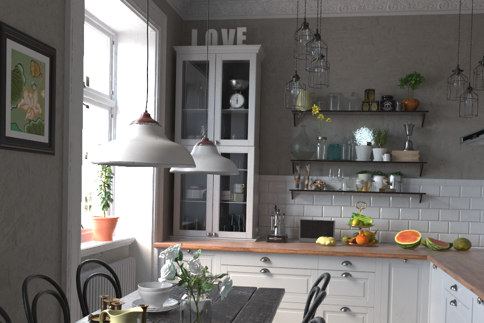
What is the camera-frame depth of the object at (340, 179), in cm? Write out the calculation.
Edge pixels: (341, 168), (340, 190)
Physical span across the view: about 21.5 cm
Span in the image = sqrt((341 - 340)^2 + (190 - 168)^2) = 22 px
Focal length: about 510 px
Depth = focal length * physical span / span in the image = 510 * 21.5 / 22 = 498.4 cm
